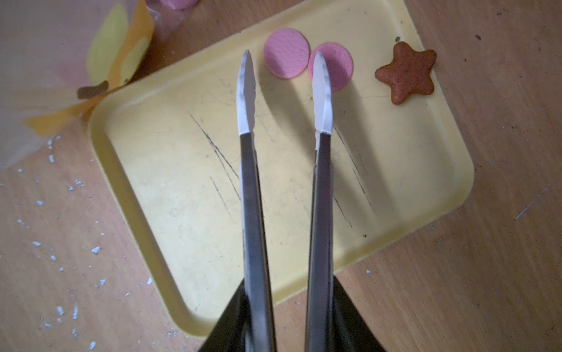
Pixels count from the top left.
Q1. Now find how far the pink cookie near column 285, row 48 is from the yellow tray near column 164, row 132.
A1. 5.3 inches

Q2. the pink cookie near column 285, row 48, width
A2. 1.7 inches

